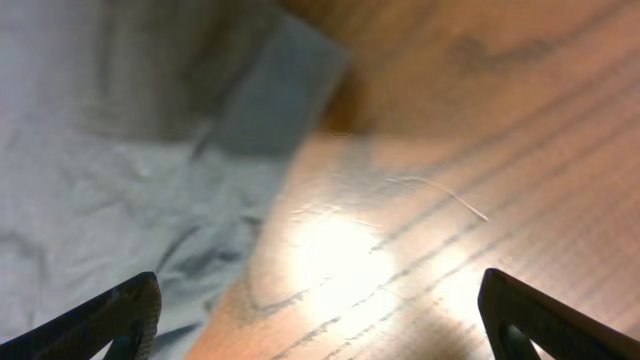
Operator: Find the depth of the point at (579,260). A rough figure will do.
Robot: 17 centimeters
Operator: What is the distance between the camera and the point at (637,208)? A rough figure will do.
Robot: 16 centimeters
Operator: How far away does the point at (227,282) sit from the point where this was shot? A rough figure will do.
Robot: 17 centimeters
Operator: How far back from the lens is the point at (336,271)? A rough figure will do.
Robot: 17 centimeters
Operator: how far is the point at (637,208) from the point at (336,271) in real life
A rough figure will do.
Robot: 15 centimeters
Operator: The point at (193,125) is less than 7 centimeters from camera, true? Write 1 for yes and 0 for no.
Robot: 0
